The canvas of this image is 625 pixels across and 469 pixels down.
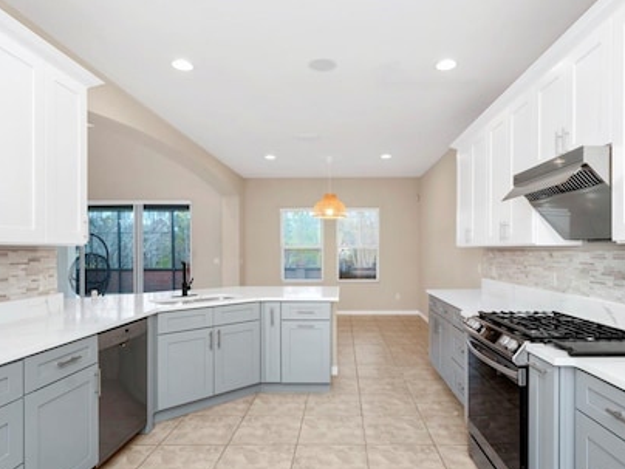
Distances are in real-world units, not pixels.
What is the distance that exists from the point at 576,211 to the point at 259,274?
6.63m

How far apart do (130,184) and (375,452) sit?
23.5 feet

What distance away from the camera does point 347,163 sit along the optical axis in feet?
22.2

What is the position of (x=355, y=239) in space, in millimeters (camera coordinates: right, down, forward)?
(885, 110, 8123)

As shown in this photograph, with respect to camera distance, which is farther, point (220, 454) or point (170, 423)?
point (170, 423)

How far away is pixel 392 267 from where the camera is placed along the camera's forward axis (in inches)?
313

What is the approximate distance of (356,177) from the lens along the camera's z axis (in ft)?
26.3

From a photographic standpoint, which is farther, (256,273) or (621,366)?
(256,273)

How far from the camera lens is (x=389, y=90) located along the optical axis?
11.8 feet

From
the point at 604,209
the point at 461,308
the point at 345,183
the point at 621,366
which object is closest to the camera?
the point at 621,366

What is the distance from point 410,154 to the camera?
6013mm

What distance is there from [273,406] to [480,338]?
195cm

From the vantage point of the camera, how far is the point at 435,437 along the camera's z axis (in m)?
2.77

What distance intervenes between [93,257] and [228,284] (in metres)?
2.72

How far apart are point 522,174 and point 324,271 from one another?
19.2 feet

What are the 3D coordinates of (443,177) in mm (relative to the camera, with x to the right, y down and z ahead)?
(2026, -865, 6161)

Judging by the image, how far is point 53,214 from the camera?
2435mm

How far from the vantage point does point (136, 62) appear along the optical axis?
3.22m

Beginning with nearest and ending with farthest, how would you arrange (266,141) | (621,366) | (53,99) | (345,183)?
(621,366) < (53,99) < (266,141) < (345,183)

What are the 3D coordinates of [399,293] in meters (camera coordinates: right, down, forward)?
(1.76, 1.18, 7.92)

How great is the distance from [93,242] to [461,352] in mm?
7395

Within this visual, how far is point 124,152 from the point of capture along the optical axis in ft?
26.3

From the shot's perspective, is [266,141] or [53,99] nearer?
[53,99]
